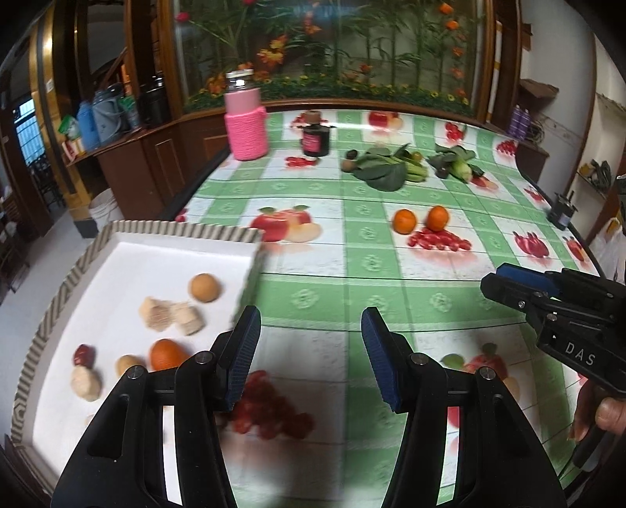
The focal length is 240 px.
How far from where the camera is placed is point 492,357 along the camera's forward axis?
0.16 metres

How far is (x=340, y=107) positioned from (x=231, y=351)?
1.24 metres

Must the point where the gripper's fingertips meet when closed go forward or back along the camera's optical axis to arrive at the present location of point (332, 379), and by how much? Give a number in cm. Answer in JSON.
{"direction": "forward", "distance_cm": 3.5}

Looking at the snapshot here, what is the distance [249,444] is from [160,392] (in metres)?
0.11

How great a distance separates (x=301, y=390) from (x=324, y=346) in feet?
0.14

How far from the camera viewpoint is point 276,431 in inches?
5.38

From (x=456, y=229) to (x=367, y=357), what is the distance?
227 mm

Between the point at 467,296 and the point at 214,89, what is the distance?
56.23 inches

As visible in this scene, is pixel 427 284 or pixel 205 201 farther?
pixel 205 201

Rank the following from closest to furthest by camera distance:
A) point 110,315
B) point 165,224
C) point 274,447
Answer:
point 274,447 → point 110,315 → point 165,224

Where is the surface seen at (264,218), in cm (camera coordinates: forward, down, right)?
(30.9, -4.8, -6.0)

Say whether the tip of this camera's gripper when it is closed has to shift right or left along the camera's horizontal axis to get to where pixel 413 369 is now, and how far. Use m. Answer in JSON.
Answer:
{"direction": "right", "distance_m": 0.036}

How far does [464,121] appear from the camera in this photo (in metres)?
1.01

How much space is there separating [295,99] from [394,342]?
50.72 inches

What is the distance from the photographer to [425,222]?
299 mm

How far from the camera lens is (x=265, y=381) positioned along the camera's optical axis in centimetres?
16.4

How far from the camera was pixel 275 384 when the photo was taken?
0.16 m

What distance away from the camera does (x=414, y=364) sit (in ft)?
0.24

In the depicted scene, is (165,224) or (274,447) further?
(165,224)

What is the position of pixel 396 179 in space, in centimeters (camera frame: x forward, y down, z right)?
(35.7, -12.2, 13.9)

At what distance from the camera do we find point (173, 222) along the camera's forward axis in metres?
0.23

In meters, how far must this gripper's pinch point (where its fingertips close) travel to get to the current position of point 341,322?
0.08

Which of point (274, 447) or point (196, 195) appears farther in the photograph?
point (196, 195)

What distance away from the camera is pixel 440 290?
0.22 m

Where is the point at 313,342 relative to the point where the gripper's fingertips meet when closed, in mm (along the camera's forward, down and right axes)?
(58, 37, 3)

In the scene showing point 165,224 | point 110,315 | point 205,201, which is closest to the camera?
point 110,315

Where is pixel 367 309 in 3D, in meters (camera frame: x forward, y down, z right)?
(0.114, 0.027, 0.028)
